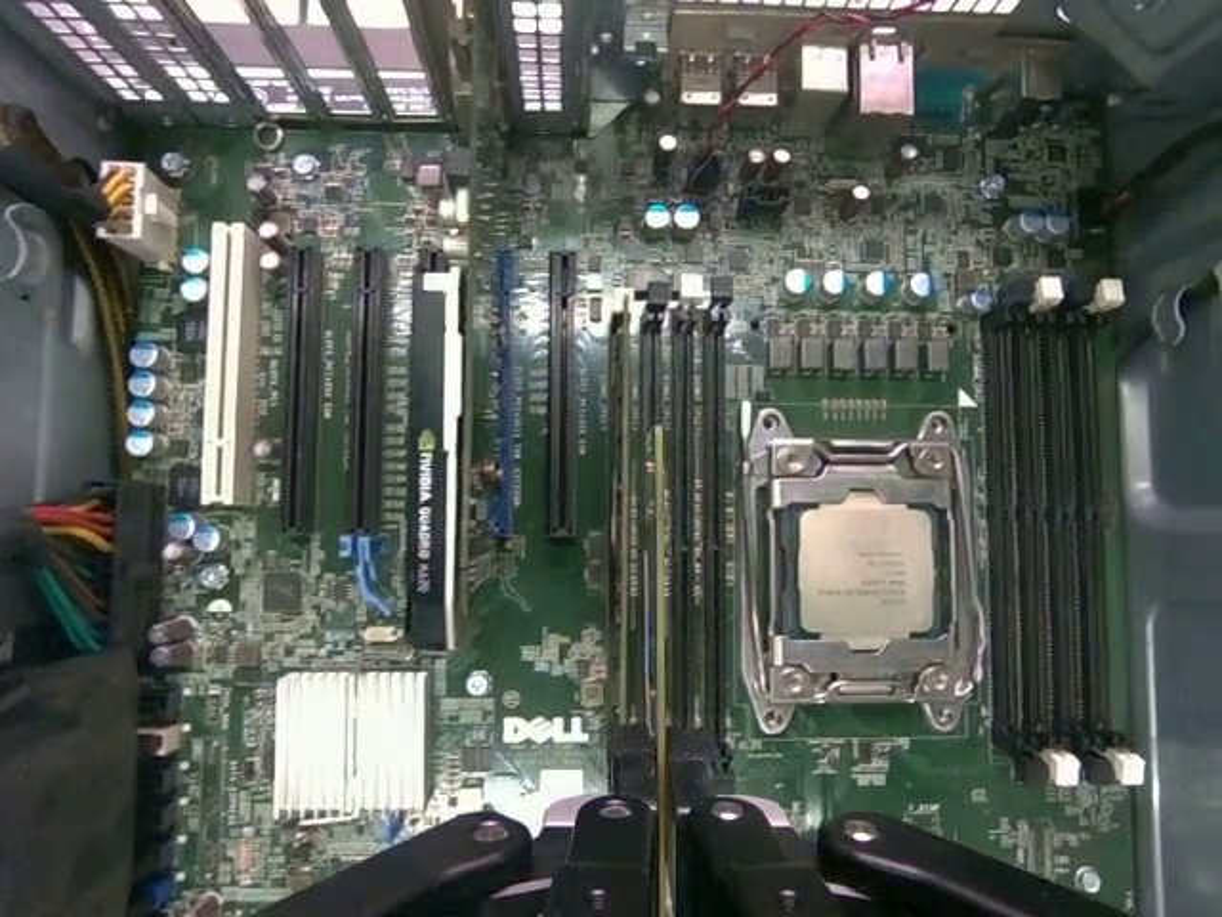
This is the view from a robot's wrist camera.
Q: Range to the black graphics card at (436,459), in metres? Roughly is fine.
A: About 0.17 m.
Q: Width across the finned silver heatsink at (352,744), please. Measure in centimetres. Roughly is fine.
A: About 4 cm.
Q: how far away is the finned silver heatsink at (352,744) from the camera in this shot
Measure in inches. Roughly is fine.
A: About 9 in.
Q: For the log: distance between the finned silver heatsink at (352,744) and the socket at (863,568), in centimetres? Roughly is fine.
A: About 16 cm.
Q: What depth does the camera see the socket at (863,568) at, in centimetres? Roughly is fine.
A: About 24 cm.
